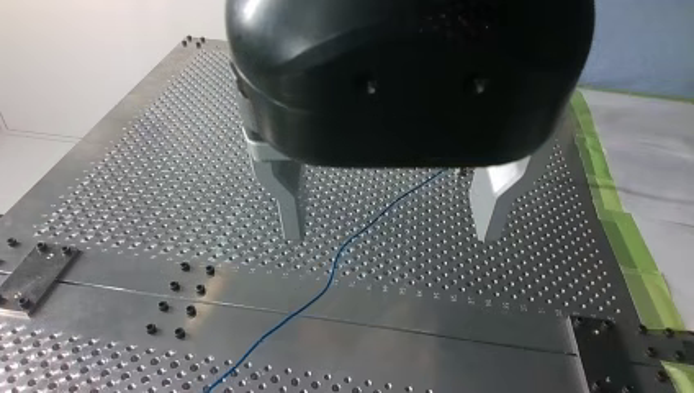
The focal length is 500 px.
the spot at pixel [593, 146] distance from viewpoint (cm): 86
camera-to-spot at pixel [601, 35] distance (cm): 121
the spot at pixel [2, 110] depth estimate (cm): 188
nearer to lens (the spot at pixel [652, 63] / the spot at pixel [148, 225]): spot at pixel [148, 225]
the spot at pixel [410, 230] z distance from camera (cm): 67
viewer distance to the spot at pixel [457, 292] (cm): 59
